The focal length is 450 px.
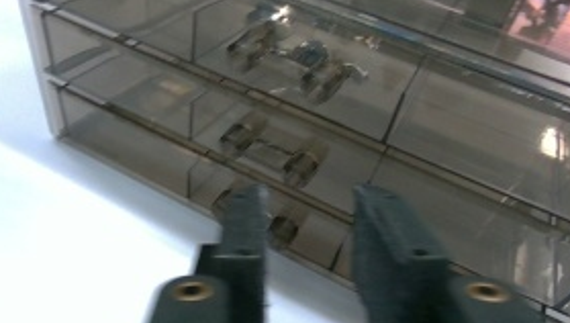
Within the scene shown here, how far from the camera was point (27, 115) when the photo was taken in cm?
23.0

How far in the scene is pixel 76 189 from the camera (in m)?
0.198

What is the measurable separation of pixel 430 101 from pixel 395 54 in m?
0.016

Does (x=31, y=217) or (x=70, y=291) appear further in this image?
(x=31, y=217)

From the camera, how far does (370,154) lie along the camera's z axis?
0.145m

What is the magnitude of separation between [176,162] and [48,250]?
6.2cm

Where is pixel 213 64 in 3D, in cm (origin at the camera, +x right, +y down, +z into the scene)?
(-2.4, -3.2, 15.2)

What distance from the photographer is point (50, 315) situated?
0.152 m

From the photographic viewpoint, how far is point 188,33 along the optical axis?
150 mm

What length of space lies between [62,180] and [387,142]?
148 mm

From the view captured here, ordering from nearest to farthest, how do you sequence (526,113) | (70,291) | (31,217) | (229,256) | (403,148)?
1. (229,256)
2. (526,113)
3. (403,148)
4. (70,291)
5. (31,217)

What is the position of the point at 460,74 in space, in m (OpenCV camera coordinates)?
(0.045, -0.022, 0.118)

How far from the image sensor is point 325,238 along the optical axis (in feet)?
0.569

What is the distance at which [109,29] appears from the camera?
0.164 meters

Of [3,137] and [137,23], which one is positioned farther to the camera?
[3,137]

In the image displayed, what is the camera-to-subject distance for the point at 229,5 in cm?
13.7

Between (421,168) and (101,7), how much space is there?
0.124m
